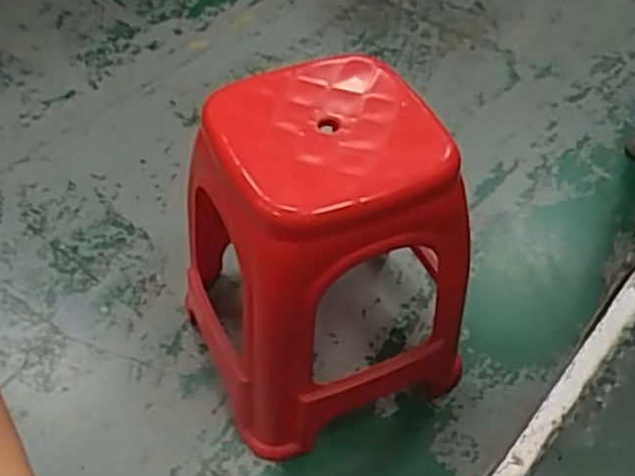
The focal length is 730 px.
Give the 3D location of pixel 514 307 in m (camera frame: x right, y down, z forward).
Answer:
(0.358, 0.126, 1.324)

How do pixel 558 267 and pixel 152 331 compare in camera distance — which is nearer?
pixel 152 331

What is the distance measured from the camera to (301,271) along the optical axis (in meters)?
0.83

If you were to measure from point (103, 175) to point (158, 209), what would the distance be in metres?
0.14

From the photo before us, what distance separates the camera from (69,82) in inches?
58.81

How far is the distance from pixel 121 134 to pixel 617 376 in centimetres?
127.8

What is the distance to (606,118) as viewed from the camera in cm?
166.1

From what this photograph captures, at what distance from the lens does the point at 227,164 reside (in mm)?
850

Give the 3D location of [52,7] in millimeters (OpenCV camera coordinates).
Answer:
(-583, -509, 1643)

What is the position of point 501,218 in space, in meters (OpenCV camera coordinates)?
(0.358, -0.039, 1.422)

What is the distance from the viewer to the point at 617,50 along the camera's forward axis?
1854 mm

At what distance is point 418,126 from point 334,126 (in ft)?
0.34

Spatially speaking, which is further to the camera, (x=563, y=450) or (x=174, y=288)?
(x=174, y=288)

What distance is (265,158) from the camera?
83.5 cm

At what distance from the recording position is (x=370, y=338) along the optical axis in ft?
4.03

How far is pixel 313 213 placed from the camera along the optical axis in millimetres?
814

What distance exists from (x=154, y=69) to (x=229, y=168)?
774 mm

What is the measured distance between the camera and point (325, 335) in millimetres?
1221

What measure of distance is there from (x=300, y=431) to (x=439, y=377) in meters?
0.25

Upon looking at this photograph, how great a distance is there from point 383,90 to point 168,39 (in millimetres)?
831

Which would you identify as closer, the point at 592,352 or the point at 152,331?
the point at 592,352

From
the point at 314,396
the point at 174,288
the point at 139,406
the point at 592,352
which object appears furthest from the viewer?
the point at 174,288

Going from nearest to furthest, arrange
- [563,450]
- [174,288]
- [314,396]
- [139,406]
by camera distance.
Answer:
[563,450], [314,396], [139,406], [174,288]
